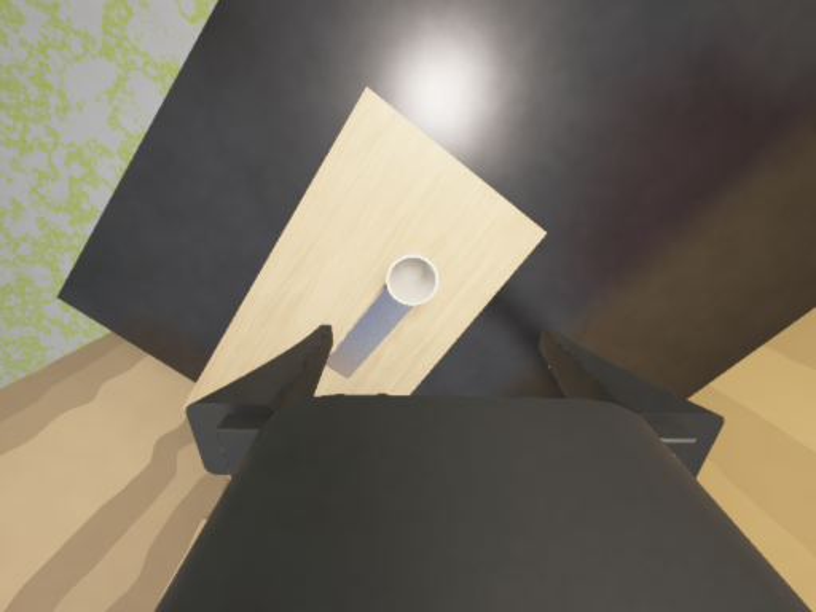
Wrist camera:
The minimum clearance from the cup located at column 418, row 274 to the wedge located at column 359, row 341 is 1.4 cm.
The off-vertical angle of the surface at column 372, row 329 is 79°.
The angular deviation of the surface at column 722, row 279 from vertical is 90°.
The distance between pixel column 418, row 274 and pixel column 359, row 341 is 14.3 cm.
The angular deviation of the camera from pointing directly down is 21°.
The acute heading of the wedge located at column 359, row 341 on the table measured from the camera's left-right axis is 53°.
